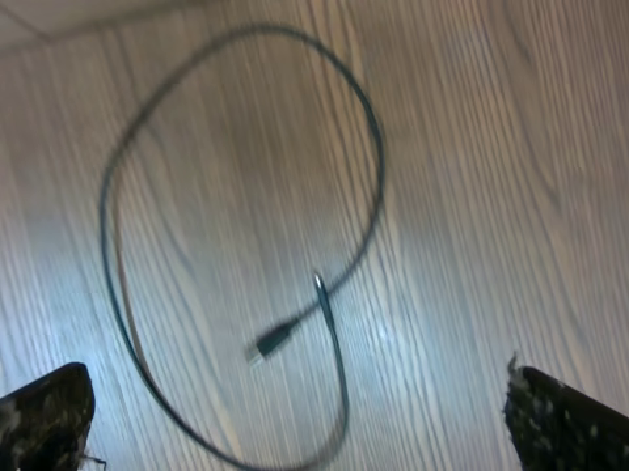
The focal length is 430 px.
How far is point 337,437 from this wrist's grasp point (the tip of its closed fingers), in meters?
0.281

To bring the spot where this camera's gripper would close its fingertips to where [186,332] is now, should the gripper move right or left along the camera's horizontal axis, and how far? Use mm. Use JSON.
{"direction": "left", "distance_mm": 99}

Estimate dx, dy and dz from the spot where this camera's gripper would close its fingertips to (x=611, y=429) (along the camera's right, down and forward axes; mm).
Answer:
(50, -3, -28)

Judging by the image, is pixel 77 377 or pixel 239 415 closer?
pixel 77 377

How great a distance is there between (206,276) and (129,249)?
65 mm

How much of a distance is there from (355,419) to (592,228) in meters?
0.239

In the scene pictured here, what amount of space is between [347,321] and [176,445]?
17.4cm

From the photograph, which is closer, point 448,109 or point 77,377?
point 77,377

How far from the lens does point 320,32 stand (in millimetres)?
323

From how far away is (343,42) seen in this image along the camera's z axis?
32.3cm

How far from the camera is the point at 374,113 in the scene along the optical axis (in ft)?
1.073

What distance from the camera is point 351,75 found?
0.325m

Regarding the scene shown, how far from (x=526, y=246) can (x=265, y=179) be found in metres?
0.209

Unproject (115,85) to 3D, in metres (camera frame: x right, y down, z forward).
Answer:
(-0.154, -0.116, 0.324)

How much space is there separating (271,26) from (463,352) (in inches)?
11.57

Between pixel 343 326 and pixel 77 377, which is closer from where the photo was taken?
pixel 77 377

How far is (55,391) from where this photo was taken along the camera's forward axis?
0.079m

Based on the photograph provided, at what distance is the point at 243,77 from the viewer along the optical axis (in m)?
0.324

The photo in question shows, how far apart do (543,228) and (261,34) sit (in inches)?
10.37

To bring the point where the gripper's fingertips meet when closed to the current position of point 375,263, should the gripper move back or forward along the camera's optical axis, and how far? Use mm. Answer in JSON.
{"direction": "forward", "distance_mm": 239}

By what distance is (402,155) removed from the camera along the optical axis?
329mm

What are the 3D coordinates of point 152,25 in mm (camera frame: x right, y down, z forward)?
(-124, -161, 321)

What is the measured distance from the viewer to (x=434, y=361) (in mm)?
339

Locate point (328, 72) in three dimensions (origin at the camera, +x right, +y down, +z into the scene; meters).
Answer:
(0.010, -0.124, 0.325)

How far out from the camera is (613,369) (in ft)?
1.119
